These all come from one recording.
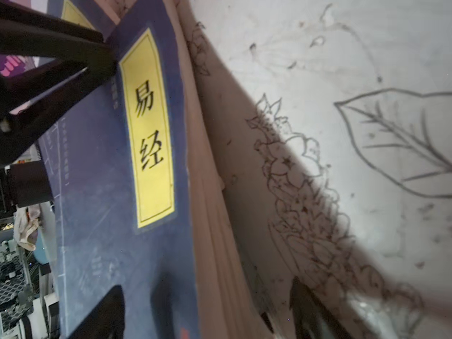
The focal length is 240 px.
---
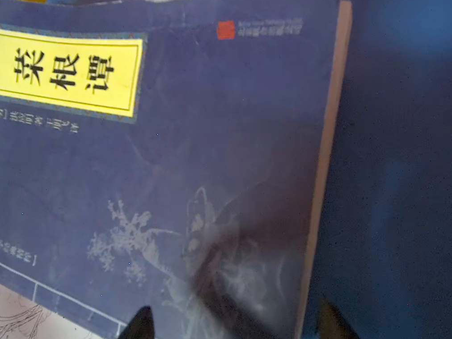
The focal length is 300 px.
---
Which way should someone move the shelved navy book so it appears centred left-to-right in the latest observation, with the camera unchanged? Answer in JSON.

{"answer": "right"}

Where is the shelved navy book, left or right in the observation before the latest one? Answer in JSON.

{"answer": "left"}

